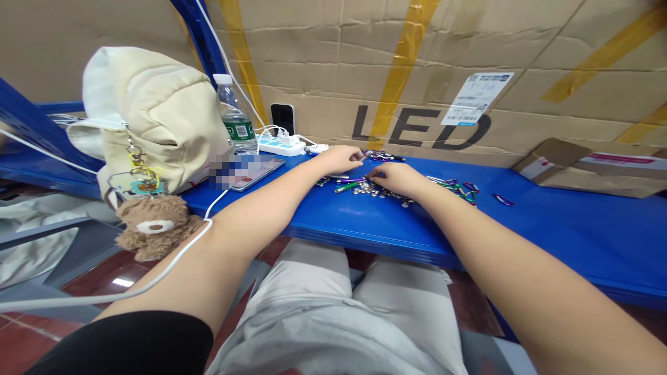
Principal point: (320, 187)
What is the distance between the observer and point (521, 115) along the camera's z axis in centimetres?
37.3

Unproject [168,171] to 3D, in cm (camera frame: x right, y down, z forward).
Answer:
(-22.3, -3.1, 24.1)

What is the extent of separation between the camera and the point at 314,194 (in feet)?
1.065

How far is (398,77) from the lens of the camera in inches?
14.45

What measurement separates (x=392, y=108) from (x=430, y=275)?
58.7 cm

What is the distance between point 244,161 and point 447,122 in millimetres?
519

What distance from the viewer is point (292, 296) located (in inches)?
13.87

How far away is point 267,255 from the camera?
0.964 metres

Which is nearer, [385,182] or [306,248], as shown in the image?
[385,182]

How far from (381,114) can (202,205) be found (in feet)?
1.713

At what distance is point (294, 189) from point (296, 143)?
293 mm

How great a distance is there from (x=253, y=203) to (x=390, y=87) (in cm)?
45.6

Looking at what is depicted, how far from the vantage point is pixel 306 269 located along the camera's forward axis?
40.2 centimetres

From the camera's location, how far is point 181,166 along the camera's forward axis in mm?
246

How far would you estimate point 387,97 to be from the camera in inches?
15.91

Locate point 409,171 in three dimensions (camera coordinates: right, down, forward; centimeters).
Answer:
(15.1, -3.8, 27.7)

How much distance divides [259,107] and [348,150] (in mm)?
374

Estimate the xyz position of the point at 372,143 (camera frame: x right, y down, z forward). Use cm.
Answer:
(16.2, -18.1, 51.0)

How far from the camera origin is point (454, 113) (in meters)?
0.395
